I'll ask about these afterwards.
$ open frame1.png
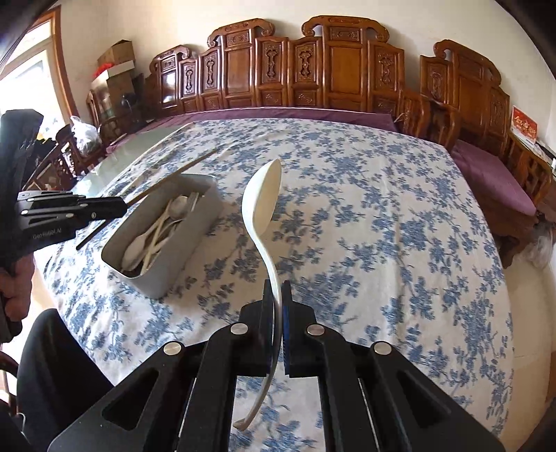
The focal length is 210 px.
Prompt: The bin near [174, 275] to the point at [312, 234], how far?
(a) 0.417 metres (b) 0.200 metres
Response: (b)

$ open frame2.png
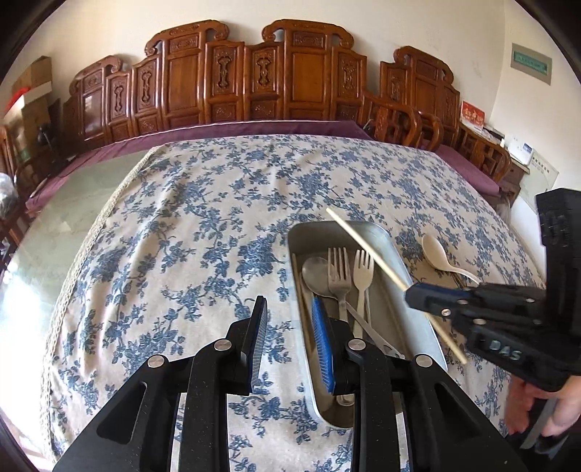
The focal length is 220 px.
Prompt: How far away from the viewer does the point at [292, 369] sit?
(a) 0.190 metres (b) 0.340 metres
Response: (a)

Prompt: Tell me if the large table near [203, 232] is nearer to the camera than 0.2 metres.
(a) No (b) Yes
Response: (a)

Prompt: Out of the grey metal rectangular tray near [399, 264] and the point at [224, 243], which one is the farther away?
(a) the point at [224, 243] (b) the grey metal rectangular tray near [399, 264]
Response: (a)

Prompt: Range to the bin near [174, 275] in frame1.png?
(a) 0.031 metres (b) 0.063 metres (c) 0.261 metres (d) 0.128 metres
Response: (c)

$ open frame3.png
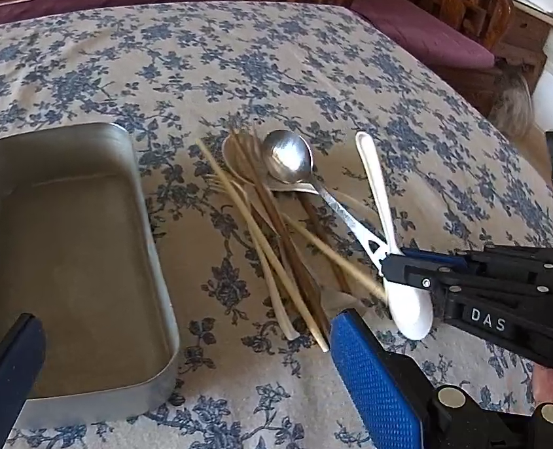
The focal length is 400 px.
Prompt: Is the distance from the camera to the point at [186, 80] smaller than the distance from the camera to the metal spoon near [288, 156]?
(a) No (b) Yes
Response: (a)

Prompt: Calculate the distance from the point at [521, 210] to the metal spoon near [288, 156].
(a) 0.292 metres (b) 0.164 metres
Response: (a)

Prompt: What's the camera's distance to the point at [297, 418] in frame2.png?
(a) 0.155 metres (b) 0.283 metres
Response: (a)

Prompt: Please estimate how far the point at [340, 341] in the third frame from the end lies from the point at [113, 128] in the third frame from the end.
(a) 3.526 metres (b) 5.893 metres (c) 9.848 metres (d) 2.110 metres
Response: (d)

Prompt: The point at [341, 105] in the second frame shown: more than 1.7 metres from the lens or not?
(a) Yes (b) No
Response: (b)

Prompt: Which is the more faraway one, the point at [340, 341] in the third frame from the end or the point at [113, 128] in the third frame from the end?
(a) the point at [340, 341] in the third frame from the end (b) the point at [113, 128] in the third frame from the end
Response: (b)

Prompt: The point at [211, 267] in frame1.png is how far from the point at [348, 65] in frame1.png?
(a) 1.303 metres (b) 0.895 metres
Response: (a)

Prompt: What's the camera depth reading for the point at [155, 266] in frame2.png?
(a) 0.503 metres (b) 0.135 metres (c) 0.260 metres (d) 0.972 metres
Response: (c)

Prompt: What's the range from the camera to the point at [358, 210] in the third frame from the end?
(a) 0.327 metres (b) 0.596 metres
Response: (a)

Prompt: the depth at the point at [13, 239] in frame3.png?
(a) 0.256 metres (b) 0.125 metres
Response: (a)

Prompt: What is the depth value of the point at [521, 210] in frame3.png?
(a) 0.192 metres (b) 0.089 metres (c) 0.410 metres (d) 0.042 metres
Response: (c)

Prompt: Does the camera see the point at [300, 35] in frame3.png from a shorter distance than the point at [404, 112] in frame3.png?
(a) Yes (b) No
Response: (b)

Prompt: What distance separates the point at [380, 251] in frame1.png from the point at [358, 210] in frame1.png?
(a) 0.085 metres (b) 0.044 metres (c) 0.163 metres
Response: (a)

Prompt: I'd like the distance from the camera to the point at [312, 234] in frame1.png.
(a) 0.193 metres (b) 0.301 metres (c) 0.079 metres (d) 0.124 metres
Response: (b)

